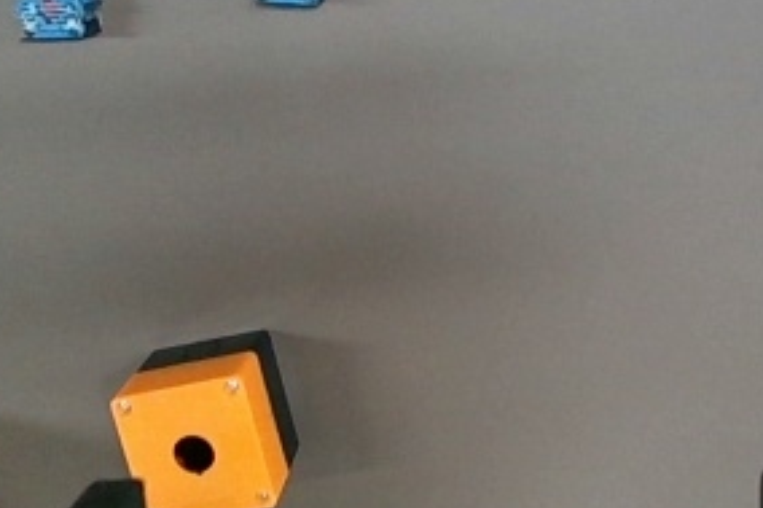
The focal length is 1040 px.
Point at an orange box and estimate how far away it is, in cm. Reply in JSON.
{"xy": [205, 426], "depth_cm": 54.1}
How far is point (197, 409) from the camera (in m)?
0.539
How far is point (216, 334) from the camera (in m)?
0.598
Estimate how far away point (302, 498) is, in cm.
61.8
